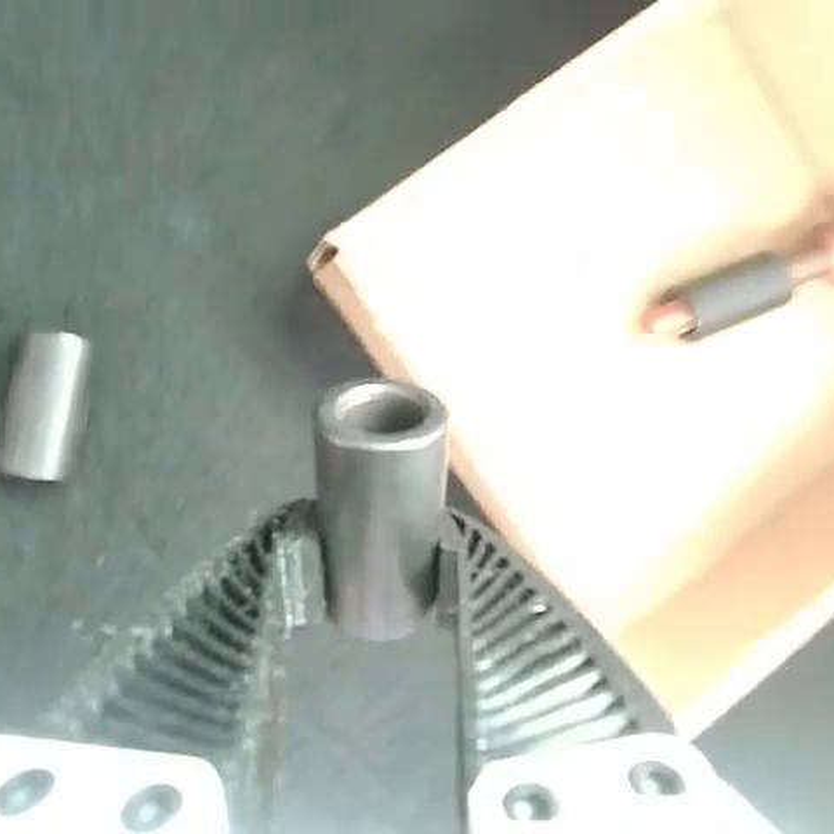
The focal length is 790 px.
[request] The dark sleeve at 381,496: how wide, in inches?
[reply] around 0.7 inches
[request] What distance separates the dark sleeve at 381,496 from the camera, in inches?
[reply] around 4.3 inches
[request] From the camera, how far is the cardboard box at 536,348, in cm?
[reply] around 22.2 centimetres
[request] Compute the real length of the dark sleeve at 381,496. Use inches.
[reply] around 1.6 inches
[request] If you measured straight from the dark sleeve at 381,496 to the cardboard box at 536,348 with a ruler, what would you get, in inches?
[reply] around 4.9 inches
